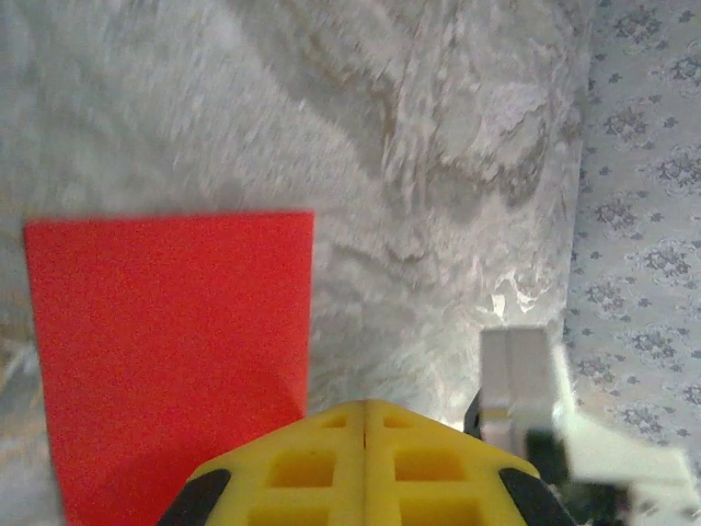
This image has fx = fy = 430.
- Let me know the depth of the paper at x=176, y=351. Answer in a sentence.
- The scene depth at the paper at x=176, y=351 is 14.9 centimetres.
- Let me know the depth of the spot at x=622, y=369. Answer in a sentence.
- The scene depth at the spot at x=622, y=369 is 60.9 centimetres.
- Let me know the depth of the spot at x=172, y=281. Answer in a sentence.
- The scene depth at the spot at x=172, y=281 is 14.3 centimetres.
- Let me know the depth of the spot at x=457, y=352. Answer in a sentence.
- The scene depth at the spot at x=457, y=352 is 32.3 centimetres.
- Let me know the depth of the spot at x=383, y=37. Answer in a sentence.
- The scene depth at the spot at x=383, y=37 is 20.7 centimetres.
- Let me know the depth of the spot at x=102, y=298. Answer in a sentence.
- The scene depth at the spot at x=102, y=298 is 12.8 centimetres.
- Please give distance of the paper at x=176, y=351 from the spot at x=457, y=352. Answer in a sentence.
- As the crow flies, the paper at x=176, y=351 to the spot at x=457, y=352 is 22.5 centimetres.
